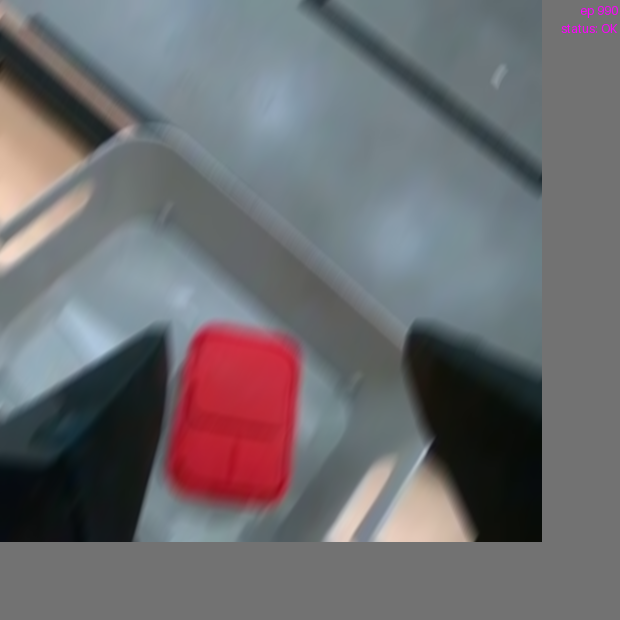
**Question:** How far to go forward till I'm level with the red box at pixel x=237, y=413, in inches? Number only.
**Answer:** 2.5

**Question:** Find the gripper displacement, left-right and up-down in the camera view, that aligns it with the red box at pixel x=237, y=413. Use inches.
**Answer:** 0.4 left, 2.4 down

